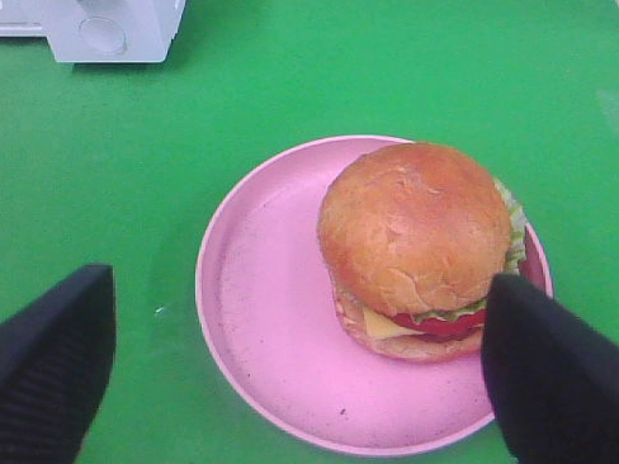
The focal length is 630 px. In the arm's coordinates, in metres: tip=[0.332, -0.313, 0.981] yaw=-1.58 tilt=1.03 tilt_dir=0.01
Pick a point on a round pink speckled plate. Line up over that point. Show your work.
Round pink speckled plate: at (268, 312)
Where the gripper would land: below the image
Gap right in the image ≈ -0.025 m
Gap up in the image ≈ 0.109 m
Image right, in the arm's axes = (cos(yaw), sin(yaw)) = (cos(-1.58), sin(-1.58)) = (-0.009, -1.000)
Image up, in the arm's axes = (-sin(yaw), cos(yaw)) = (1.000, -0.009)
Move = gap right × image right + gap up × image up = -0.025 × (-0.009, -1.000) + 0.109 × (1.000, -0.009) = (0.109, 0.024) m
New position = tip + move = (0.332, -0.313) + (0.109, 0.024) = (0.441, -0.289) m
Length of the move = √(0.109² + 0.024²) = 0.112 m
Lined up before moving (within 0.02 m)? 0.112 ≥ 0.02, so no
